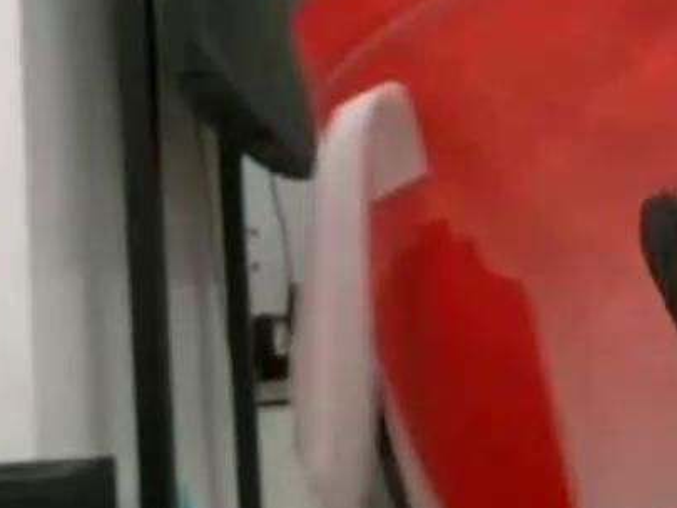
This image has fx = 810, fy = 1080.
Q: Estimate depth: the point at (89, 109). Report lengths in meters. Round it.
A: About 1.04 m.
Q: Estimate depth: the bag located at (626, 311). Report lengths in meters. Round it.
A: About 0.19 m.
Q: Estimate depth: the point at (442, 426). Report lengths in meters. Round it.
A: About 0.22 m.
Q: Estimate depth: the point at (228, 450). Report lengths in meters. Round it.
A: About 1.43 m.
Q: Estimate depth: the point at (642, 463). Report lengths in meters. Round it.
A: About 0.19 m.
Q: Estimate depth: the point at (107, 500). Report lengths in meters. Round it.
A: About 0.81 m.
